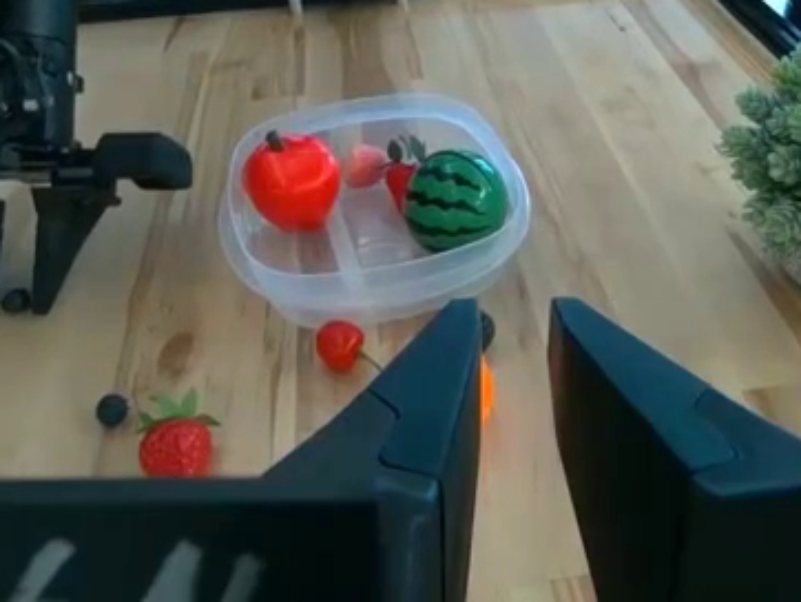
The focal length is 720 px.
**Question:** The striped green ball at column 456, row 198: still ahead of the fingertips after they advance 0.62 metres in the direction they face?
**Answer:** no

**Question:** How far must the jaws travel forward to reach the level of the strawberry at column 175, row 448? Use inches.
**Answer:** about 6.2 inches

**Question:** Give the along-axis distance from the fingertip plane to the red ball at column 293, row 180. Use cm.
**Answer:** about 30.4 centimetres

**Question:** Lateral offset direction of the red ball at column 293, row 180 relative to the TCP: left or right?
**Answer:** left

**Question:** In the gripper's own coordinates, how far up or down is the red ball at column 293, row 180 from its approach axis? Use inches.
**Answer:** down 3.1 inches

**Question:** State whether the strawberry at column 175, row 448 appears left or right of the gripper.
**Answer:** left

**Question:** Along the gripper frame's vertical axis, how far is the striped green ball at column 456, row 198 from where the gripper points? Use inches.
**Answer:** down 3.1 inches

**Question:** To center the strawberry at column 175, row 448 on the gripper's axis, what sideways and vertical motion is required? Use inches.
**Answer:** left 5.2 inches and down 6.0 inches

